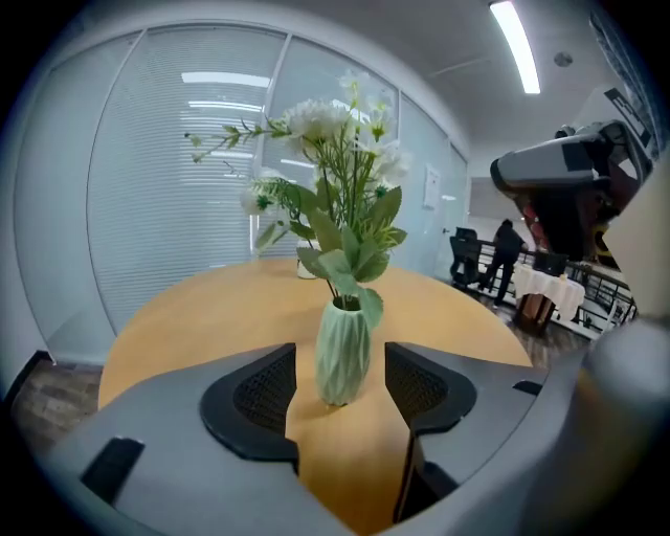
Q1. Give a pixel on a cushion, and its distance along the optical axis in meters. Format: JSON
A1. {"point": null, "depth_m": null}

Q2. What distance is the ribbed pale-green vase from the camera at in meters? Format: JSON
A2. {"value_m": 0.117}

